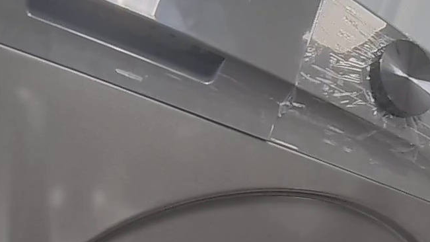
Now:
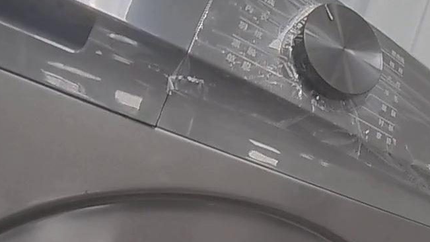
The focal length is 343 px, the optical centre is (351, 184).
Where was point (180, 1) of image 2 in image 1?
[286, 42]
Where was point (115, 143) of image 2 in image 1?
[236, 154]
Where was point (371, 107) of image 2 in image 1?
[426, 121]
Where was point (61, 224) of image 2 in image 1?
[189, 216]
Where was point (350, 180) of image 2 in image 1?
[407, 179]
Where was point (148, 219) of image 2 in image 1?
[257, 211]
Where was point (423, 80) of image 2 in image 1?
out of view
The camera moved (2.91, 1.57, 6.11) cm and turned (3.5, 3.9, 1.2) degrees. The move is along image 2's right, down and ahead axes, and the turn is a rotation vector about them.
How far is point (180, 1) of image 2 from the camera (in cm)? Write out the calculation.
Same point in image 1: (286, 42)
Lens distortion: too large to triangulate
Depth by eye ≈ 15.1 cm
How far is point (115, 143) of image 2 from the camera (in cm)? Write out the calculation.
Same point in image 1: (236, 154)
Lens distortion: too large to triangulate
Depth by eye ≈ 15.1 cm
